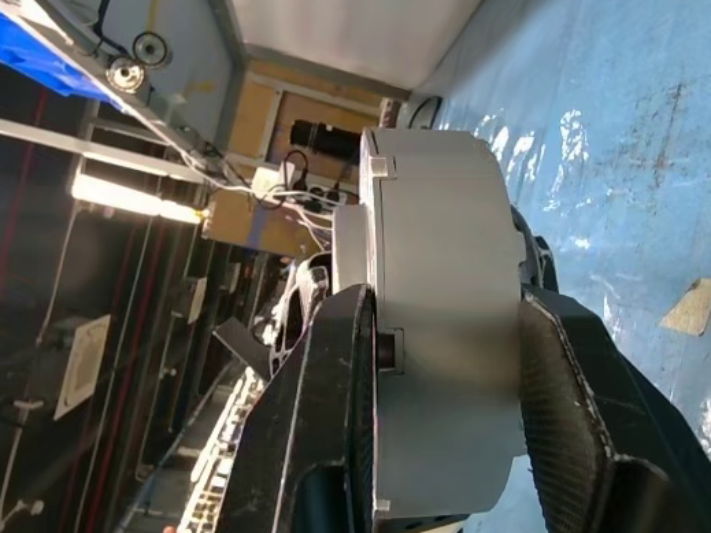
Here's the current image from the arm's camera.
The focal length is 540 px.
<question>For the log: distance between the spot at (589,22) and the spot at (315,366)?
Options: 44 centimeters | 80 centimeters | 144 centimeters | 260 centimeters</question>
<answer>44 centimeters</answer>
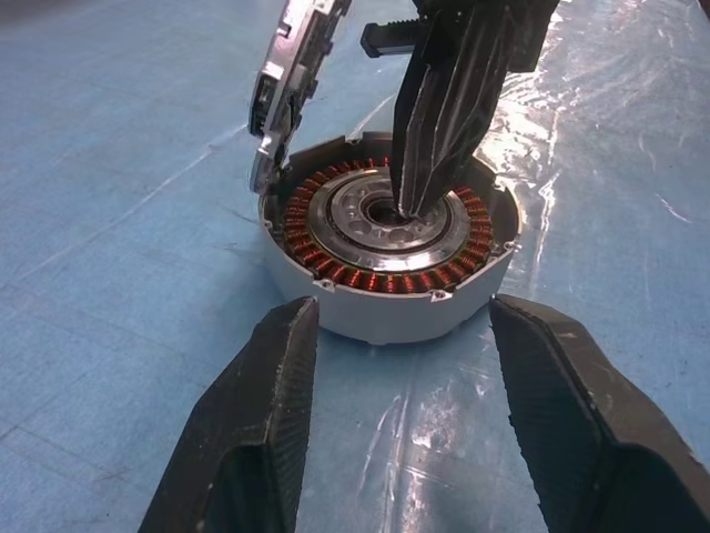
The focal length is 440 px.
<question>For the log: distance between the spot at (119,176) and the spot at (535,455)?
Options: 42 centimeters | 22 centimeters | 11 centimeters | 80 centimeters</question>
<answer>22 centimeters</answer>
